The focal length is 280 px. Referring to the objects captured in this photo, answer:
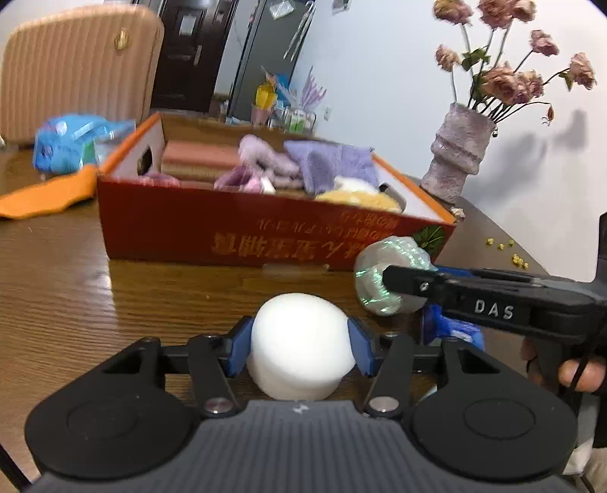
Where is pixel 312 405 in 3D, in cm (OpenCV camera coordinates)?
(0.2, 3.6, 6.1)

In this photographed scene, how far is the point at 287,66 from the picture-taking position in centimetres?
241.6

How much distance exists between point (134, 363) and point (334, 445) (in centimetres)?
7.1

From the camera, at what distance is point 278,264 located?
0.757 feet

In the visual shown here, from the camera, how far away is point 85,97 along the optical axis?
284mm

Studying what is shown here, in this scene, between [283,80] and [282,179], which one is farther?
[283,80]

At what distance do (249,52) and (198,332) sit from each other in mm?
2932

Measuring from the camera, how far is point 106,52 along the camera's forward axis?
25.6cm

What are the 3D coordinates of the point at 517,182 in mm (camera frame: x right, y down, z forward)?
(584, -191, 593)

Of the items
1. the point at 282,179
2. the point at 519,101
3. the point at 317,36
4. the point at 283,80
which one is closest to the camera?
the point at 282,179

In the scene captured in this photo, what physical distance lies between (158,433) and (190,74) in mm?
4677

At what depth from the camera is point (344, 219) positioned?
0.707ft

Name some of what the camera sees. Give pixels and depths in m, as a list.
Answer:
- red cardboard box (242,236): 0.202 m
- white foam sponge (299,341): 0.127 m
- fuzzy pink vase (455,158): 0.550 m
- blue bag (72,140): 0.238 m

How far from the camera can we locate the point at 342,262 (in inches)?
9.82

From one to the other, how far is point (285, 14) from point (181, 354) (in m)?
3.078

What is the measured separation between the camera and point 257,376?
0.415 ft

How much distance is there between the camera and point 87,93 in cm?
28.1

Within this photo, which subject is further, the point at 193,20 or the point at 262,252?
the point at 193,20
